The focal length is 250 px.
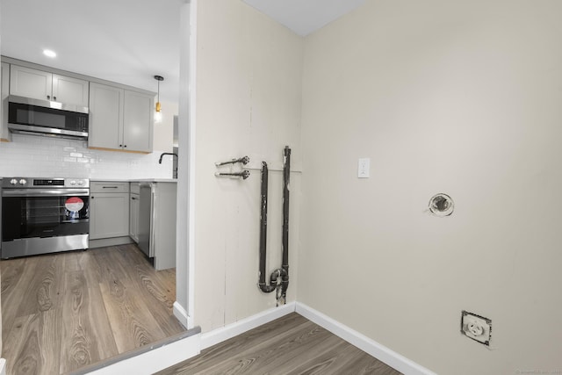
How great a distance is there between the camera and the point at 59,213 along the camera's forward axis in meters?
3.03

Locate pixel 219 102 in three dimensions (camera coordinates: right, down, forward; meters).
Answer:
(-0.40, -0.55, 1.59)

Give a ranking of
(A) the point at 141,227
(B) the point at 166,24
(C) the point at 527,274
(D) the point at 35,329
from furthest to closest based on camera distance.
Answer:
1. (A) the point at 141,227
2. (B) the point at 166,24
3. (D) the point at 35,329
4. (C) the point at 527,274

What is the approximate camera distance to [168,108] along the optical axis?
4.38 m

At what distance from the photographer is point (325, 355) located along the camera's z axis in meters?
1.53

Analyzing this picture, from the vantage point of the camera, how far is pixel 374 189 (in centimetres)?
157

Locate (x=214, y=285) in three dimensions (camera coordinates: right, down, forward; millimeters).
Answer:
(-433, 642, 1614)

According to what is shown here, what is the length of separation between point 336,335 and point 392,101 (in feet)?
5.22

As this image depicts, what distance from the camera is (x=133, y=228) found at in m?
3.35

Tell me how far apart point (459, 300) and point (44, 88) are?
4.69 meters

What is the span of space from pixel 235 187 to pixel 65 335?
4.37 feet

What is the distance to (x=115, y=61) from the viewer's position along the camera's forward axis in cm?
292

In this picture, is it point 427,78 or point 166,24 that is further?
point 166,24

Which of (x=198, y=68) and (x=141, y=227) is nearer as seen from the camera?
(x=198, y=68)

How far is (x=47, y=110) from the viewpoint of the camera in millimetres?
3100

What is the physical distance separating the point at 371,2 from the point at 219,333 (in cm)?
236

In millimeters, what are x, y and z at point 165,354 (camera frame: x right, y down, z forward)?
(-646, 934, 1385)

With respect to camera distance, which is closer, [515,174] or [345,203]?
[515,174]

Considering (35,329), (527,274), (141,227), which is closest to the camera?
(527,274)

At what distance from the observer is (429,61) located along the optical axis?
133cm

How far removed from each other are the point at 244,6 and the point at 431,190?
1.67m

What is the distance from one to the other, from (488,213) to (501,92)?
0.54 metres

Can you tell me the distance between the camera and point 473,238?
3.85 ft
